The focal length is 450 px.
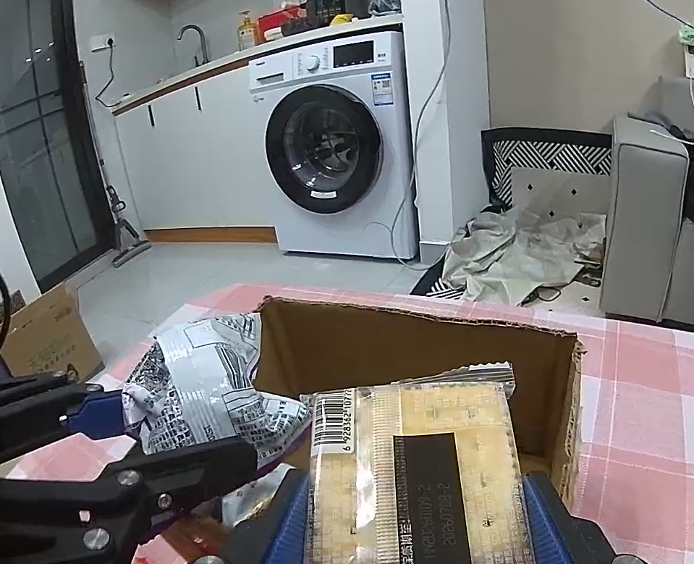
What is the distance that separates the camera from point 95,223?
2670mm

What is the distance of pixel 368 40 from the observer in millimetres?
1457

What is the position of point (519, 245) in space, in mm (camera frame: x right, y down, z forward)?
(720, -175, 1788)

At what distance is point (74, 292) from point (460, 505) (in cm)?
164.7

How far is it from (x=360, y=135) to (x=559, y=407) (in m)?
1.521

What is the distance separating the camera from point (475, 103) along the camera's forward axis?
1790 mm

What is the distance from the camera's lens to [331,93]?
5.232 feet

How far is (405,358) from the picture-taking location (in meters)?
0.278

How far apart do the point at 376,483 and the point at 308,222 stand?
191.9 cm

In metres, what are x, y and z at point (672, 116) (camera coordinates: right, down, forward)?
(1.287, -0.778, 1.400)

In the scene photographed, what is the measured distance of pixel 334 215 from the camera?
188.0 centimetres

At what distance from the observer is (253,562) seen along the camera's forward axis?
0.064 metres

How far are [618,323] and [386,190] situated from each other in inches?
53.85

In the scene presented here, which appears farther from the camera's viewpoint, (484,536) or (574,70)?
(574,70)

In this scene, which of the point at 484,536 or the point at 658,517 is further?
the point at 658,517

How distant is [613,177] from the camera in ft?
3.584

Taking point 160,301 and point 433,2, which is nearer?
point 433,2

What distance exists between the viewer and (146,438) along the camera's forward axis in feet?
0.488

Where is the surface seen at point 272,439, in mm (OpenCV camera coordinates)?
(-27, 54, 148)

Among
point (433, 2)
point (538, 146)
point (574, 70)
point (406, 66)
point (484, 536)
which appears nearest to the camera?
point (484, 536)

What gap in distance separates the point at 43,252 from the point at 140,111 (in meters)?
1.031

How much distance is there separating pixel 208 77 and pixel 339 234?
1.127 meters

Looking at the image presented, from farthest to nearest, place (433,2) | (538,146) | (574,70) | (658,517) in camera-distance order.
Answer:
(538,146) > (574,70) > (433,2) > (658,517)
